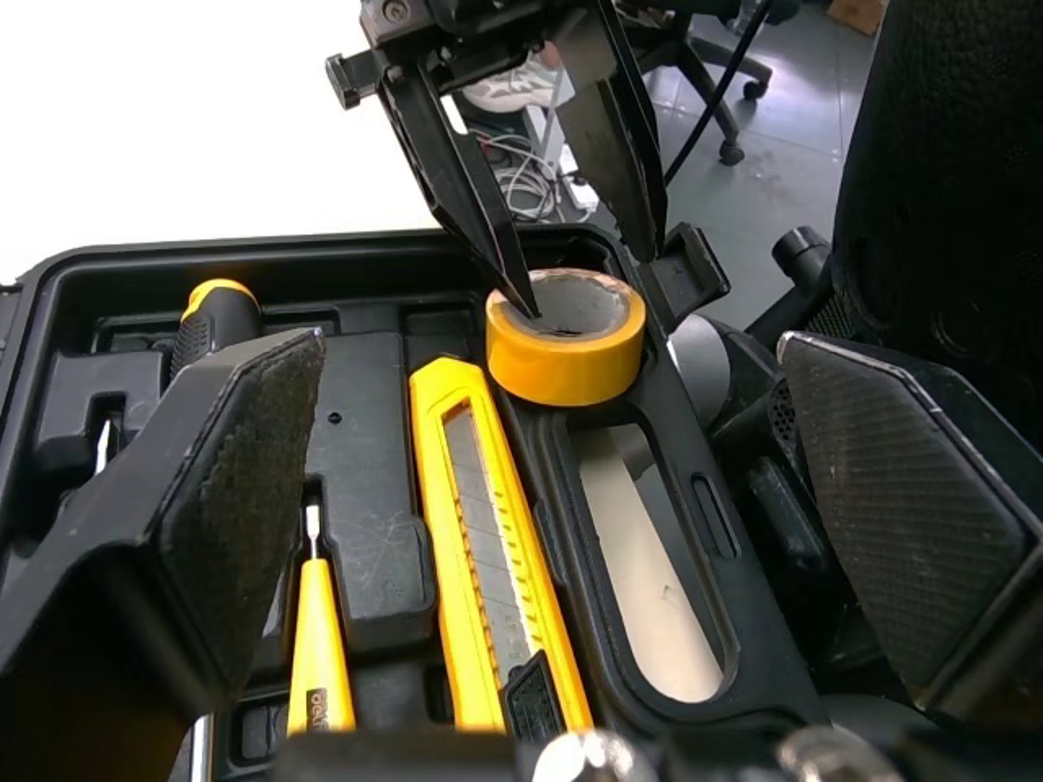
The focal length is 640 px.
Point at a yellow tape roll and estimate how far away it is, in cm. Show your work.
Position in the image: (559, 339)
Endpoints: (486, 338), (642, 338)
Span in pixels = 642 - 486 = 156 px
Physical span: about 4.9 cm
Depth = focal length * physical span / span in pixels = 640 * 4.9 / 156 = 20.1 cm
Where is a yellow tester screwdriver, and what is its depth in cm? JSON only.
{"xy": [318, 652], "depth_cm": 15.2}
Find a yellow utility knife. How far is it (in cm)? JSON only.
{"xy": [486, 538], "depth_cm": 17.9}
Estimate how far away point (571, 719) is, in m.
0.149
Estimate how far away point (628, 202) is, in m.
0.205
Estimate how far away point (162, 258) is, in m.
0.219
